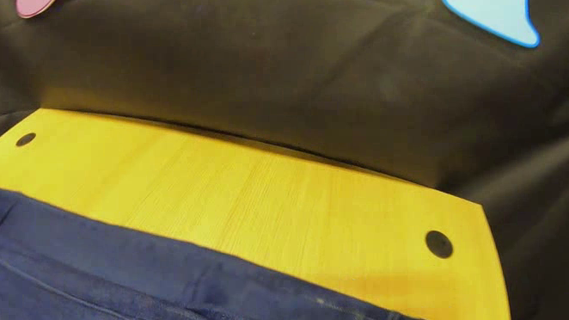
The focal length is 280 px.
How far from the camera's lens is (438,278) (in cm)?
26.3

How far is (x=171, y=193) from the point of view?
0.311 m

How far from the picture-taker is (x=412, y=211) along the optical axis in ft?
1.178

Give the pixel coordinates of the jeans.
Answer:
(78, 291)

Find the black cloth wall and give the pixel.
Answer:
(292, 68)

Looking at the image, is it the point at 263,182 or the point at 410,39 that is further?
the point at 263,182

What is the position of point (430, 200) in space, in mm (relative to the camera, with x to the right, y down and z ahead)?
(234, 65, 396)

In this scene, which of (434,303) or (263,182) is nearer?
(434,303)

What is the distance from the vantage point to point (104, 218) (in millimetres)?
260

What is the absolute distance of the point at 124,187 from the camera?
1.000 ft

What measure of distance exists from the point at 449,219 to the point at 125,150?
0.502m

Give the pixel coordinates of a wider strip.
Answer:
(204, 270)

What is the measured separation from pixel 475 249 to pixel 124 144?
55.8 centimetres

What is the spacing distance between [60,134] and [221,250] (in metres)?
0.395

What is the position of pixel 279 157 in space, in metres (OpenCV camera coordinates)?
(-0.007, -0.004, 0.404)

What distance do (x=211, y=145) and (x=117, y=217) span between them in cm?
18.3

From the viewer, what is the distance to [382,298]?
0.233 meters

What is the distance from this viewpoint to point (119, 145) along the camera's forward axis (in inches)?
14.55

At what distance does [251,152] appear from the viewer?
0.402 m
